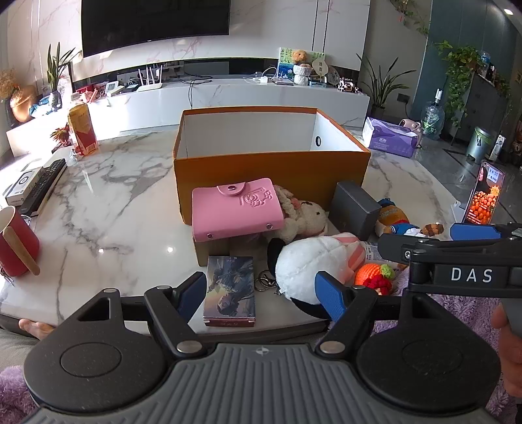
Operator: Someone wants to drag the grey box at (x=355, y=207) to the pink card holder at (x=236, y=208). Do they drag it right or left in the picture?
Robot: left
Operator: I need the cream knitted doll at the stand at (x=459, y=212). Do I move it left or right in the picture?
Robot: right
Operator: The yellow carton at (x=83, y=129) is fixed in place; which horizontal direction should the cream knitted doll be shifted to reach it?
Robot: left
